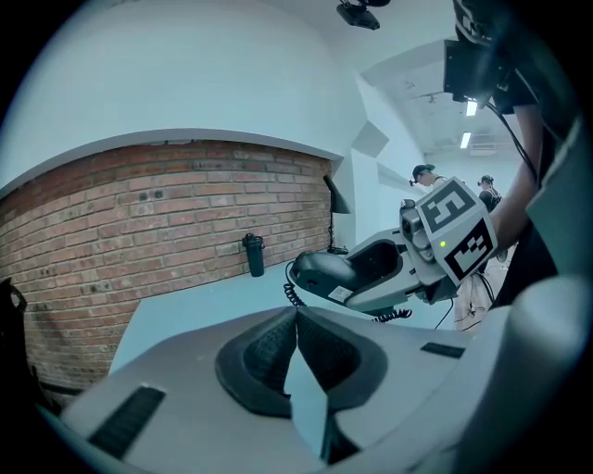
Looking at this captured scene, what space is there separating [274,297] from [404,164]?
2440 mm

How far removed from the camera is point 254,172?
0.675 meters

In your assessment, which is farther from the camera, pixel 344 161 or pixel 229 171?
pixel 344 161

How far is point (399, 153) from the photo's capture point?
1.524 m

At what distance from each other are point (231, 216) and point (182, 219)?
221mm

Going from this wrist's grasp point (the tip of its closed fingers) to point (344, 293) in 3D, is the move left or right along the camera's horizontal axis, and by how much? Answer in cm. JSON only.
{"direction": "right", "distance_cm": 5.6}

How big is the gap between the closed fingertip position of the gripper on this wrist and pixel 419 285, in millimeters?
120

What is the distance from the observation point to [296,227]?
871 mm

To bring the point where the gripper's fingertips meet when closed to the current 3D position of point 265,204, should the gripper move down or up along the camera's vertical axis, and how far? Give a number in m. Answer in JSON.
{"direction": "up", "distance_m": 0.224}

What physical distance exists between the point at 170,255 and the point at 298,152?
0.908 metres

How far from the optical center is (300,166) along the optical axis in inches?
32.94

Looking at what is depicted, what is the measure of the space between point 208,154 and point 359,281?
753mm

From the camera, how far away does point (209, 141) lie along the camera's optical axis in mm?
524

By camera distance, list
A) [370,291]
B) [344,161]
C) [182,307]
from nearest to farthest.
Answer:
[370,291] < [182,307] < [344,161]

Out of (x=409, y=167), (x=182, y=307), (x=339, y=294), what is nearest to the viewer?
(x=339, y=294)

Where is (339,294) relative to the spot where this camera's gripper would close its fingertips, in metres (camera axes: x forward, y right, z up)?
(0.063, 0.051, -0.026)

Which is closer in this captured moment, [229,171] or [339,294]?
[339,294]

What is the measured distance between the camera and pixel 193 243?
54.8 centimetres

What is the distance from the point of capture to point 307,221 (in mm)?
913

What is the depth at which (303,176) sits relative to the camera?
0.856 m

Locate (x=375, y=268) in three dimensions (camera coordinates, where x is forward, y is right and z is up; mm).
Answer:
(204, 129, -52)

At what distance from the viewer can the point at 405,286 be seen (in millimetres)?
121

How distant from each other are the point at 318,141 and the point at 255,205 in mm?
521

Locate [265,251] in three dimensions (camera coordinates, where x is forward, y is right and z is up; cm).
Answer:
(76.3, -16.7, -8.8)

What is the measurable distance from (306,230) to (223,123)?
0.735 metres

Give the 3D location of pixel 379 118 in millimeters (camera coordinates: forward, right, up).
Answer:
(761, 624, 877)

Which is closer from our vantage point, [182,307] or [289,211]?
[182,307]
